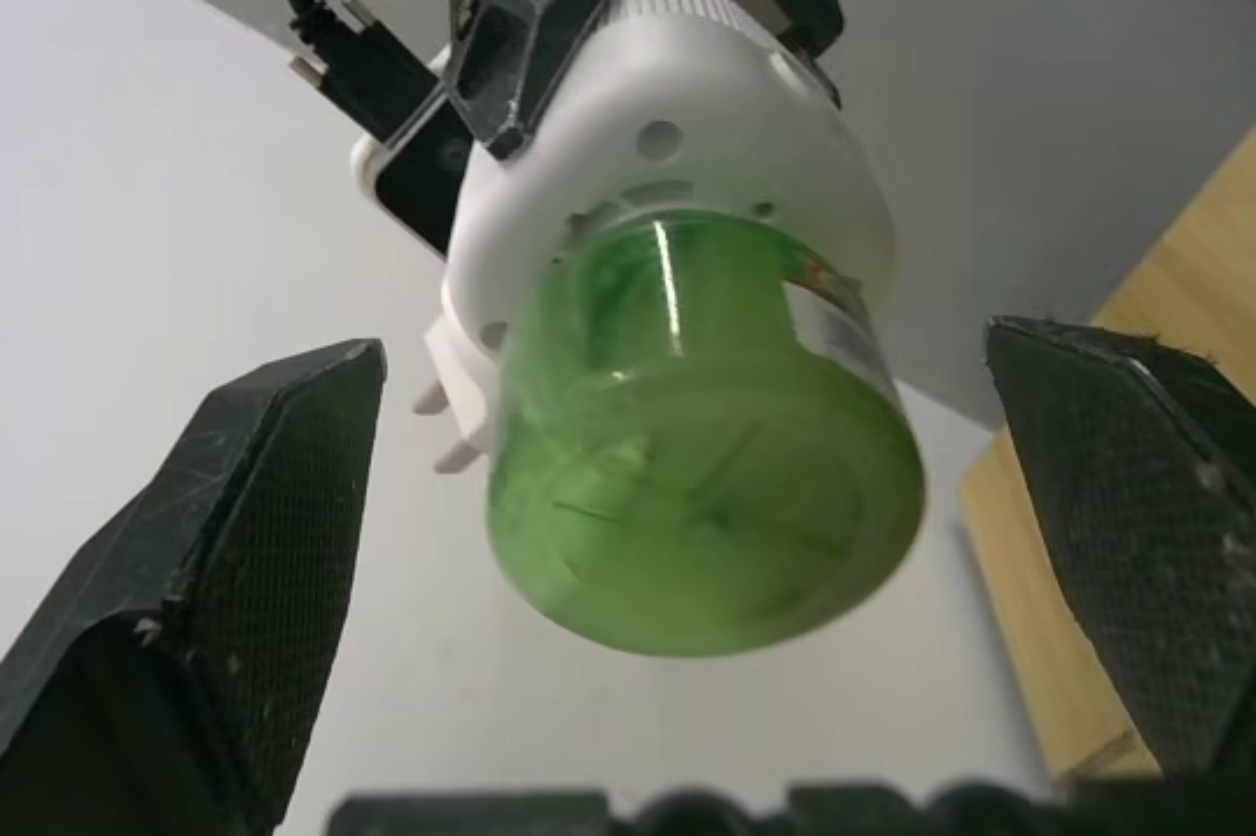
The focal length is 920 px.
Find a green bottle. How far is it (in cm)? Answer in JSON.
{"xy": [708, 482], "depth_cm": 9.3}
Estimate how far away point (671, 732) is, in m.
0.352
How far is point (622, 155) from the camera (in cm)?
11.1
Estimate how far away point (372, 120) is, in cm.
20.0
